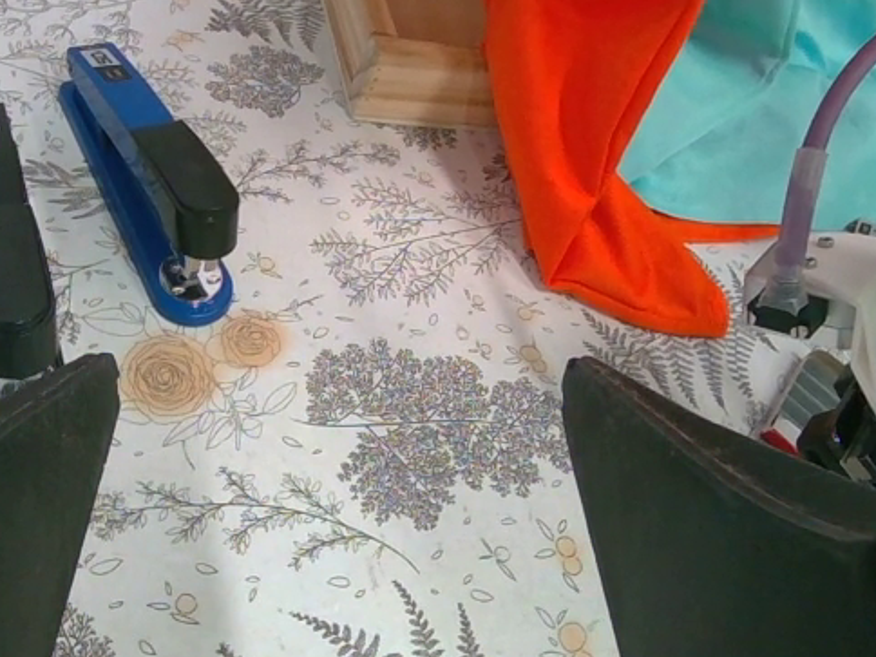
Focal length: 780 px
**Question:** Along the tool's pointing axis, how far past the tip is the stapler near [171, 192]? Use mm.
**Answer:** 137 mm

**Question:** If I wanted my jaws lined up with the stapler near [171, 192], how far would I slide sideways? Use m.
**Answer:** 0.069 m left

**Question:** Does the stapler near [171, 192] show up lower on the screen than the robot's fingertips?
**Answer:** no

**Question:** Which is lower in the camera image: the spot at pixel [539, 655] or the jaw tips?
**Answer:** the spot at pixel [539, 655]

